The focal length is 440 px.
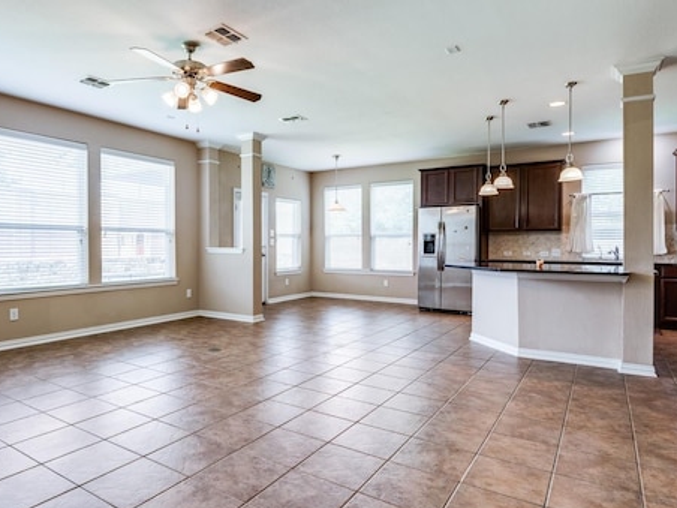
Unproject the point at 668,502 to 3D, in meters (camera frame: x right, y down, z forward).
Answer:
(1.49, 1.14, 2.23)

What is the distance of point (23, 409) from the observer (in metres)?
2.92

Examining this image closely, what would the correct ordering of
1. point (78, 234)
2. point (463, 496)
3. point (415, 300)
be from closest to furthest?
point (463, 496) < point (78, 234) < point (415, 300)

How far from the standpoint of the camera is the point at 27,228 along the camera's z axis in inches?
182

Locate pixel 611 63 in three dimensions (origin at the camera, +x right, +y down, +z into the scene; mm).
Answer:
(2349, -1659, 4142)

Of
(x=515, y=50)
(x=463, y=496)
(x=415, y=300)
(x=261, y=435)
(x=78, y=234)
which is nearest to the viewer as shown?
(x=463, y=496)

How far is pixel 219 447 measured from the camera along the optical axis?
2.53 m

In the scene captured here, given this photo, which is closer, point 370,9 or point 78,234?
point 370,9

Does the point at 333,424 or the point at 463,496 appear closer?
the point at 463,496

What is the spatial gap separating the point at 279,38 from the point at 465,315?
18.0 ft

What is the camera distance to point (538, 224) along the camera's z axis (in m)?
7.28

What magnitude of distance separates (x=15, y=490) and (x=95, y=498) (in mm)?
413

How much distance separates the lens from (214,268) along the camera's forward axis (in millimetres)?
6740

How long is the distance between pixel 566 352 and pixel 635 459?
209cm

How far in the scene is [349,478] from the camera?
2274 mm

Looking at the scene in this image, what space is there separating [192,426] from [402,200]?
263 inches

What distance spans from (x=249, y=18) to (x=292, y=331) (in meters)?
3.89

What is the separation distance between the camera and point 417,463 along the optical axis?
2460mm

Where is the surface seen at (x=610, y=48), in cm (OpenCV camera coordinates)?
(216, -165, 382)

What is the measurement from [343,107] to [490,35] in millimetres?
2015

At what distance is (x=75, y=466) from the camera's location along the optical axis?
7.31ft

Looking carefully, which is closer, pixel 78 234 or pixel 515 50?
pixel 515 50

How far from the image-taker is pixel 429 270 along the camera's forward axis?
777 centimetres
